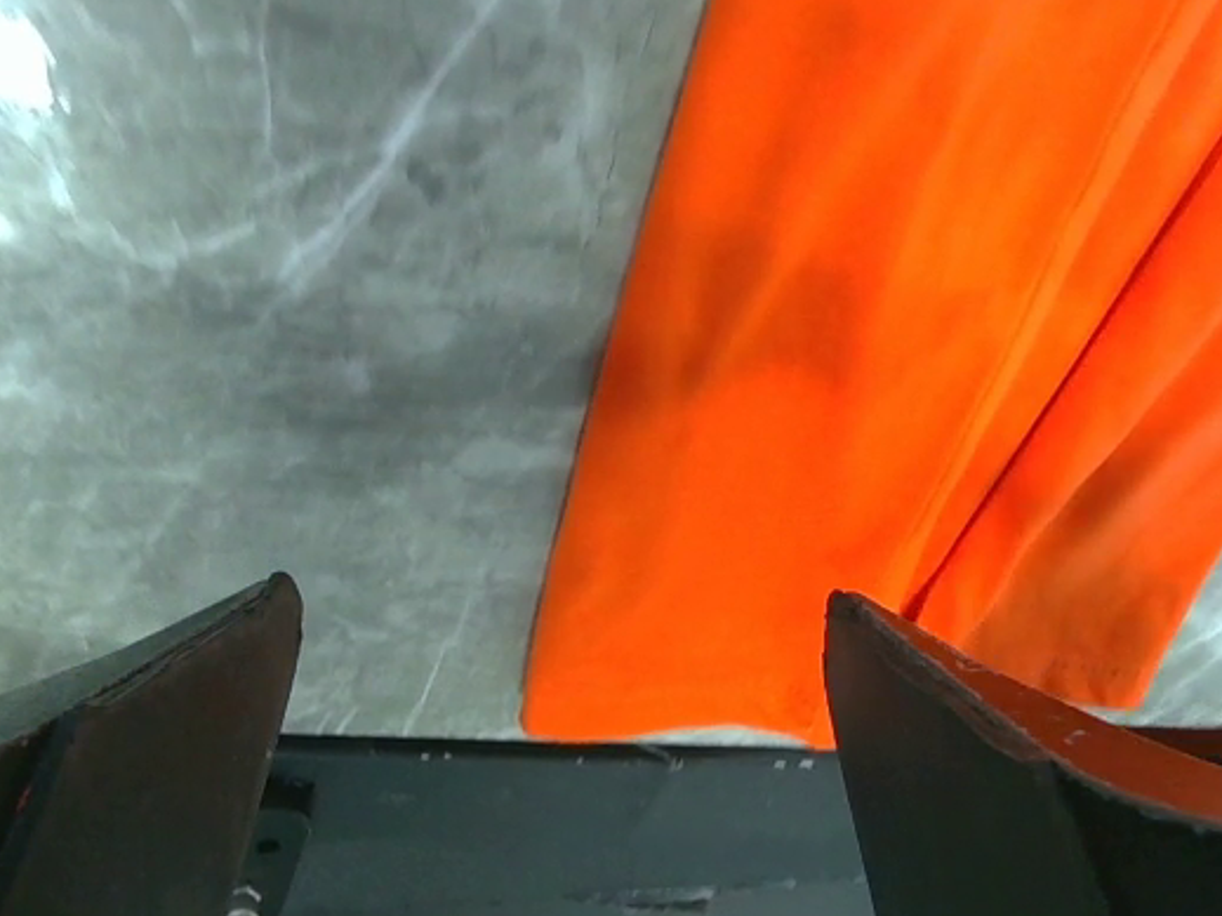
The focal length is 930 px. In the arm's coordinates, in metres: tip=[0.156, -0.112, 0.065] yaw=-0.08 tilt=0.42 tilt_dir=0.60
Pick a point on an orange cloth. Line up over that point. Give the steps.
Orange cloth: at (983, 326)
Where the gripper would land: (476, 420)
Error right in the image ~ 0.120 m
Error up in the image ~ 0.008 m
Image right, in the arm's axes = (cos(yaw), sin(yaw)) = (cos(-0.08), sin(-0.08)) = (0.997, -0.080)
Image up, in the arm's axes = (-sin(yaw), cos(yaw)) = (0.080, 0.997)
Move = error right * image right + error up * image up = 0.120 * (0.997, -0.080) + 0.008 * (0.080, 0.997) = (0.120, -0.002) m
Target = tip + move = (0.156, -0.112) + (0.120, -0.002) = (0.276, -0.114) m
Distance to move = sqrt(0.120**2 + (-0.002)**2) = 0.120 m
Lined up already (within 0.02 m)? 0.120 >= 0.02, so no
